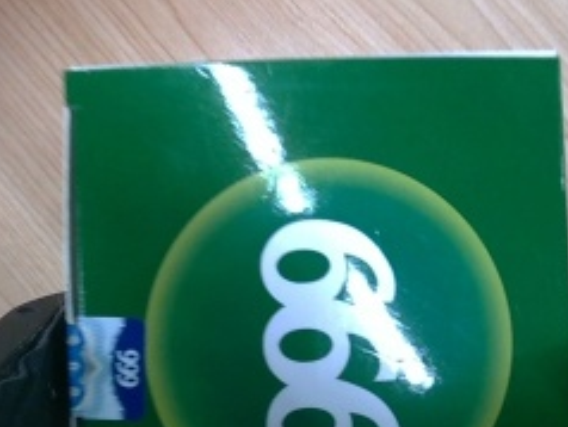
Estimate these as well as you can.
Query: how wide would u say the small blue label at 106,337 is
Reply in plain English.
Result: The physical width of the small blue label at 106,337 comes out to 0.011 m.
